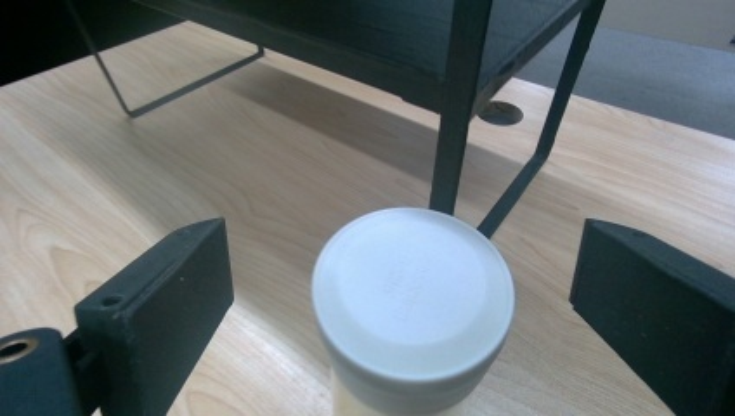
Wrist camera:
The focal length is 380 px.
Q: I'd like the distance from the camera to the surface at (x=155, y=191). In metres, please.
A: around 0.459 m
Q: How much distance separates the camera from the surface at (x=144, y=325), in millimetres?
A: around 62 mm
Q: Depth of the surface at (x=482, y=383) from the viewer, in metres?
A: around 0.302 m
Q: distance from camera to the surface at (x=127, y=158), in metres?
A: around 0.510 m
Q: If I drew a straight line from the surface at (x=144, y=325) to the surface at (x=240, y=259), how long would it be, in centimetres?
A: around 33.8 cm
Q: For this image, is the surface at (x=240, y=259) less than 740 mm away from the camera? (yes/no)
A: yes
